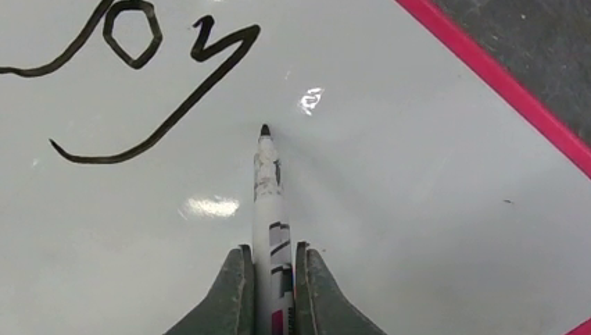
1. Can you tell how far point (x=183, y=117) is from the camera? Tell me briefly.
The picture puts point (x=183, y=117) at a depth of 0.199m.
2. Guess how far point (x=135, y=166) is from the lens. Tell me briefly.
The camera sees point (x=135, y=166) at a depth of 0.210m.
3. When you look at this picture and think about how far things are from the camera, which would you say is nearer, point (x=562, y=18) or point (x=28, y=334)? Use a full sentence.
Comparing how far point (x=562, y=18) and point (x=28, y=334) are from the camera, the nearer is point (x=28, y=334).
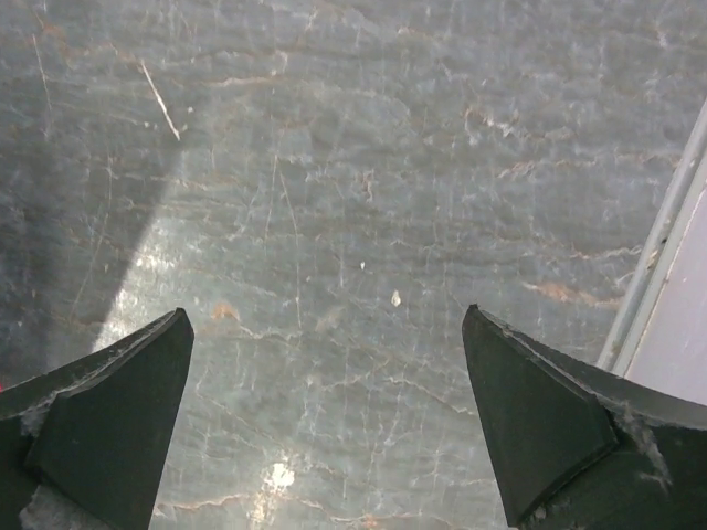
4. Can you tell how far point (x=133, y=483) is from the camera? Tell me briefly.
The picture puts point (x=133, y=483) at a depth of 0.102m.
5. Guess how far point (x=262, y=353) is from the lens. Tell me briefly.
The camera sees point (x=262, y=353) at a depth of 0.341m.
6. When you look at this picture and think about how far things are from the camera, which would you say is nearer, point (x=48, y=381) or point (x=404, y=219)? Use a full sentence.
Comparing how far point (x=48, y=381) and point (x=404, y=219) are from the camera, the nearer is point (x=48, y=381).
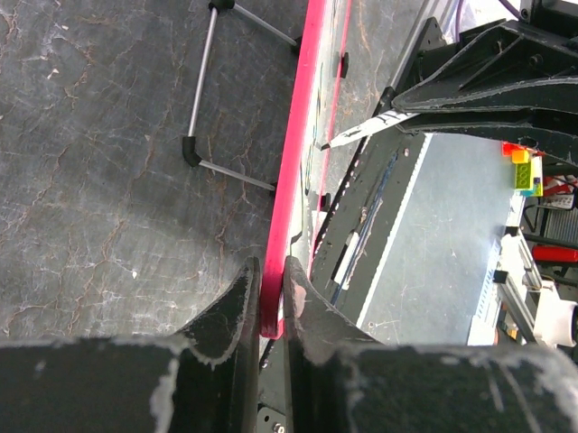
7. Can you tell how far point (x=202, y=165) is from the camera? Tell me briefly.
The picture puts point (x=202, y=165) at a depth of 0.333m.
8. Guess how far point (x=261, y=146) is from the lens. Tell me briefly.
The camera sees point (x=261, y=146) at a depth of 0.380m.
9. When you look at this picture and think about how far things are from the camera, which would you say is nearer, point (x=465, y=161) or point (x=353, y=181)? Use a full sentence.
Comparing how far point (x=465, y=161) and point (x=353, y=181) are from the camera, the nearer is point (x=353, y=181).
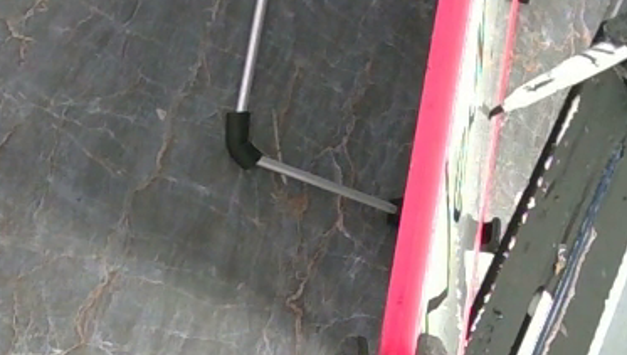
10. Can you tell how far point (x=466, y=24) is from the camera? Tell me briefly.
The picture puts point (x=466, y=24) at a depth of 0.132m.
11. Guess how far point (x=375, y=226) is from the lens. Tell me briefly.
The camera sees point (x=375, y=226) at a depth of 0.382m.
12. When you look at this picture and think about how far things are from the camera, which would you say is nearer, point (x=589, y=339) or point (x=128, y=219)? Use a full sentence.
Comparing how far point (x=589, y=339) and point (x=128, y=219) are from the camera, the nearer is point (x=128, y=219).
